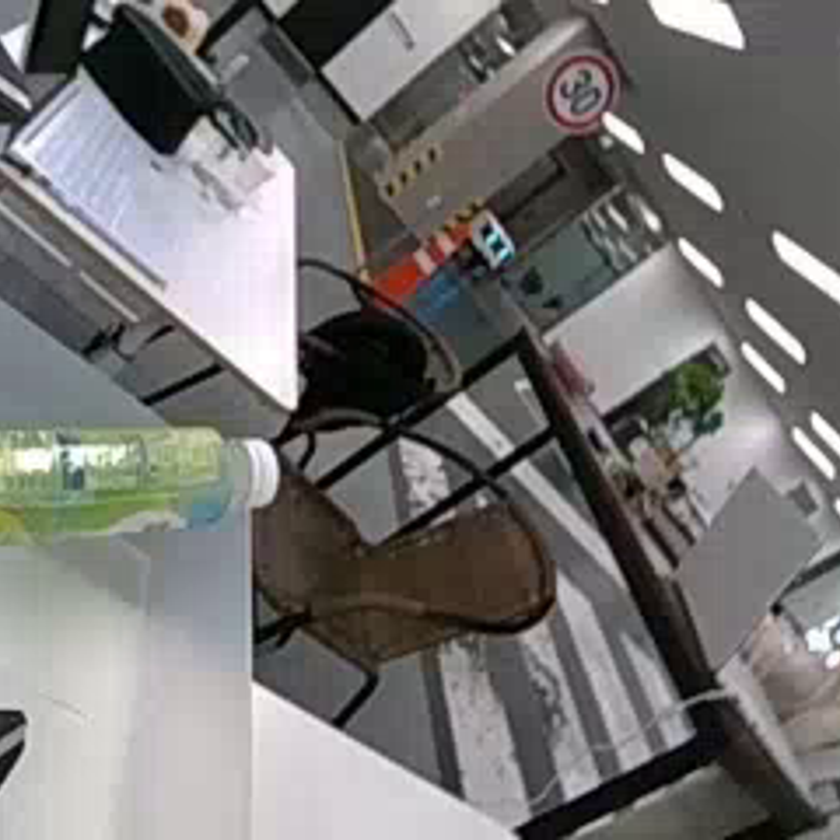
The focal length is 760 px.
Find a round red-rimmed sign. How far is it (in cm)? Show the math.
Pixel: (586, 92)
Edge pixels: (582, 57), (582, 134)
Size in the image = 134 − 57 = 77 px
True size ≈ 42.3 cm
Depth = focal length × true size ÷ size in the image = 760 × 42.3 ÷ 77 = 417.5 cm
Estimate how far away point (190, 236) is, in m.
1.179
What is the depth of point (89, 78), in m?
1.201
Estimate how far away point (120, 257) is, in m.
0.950
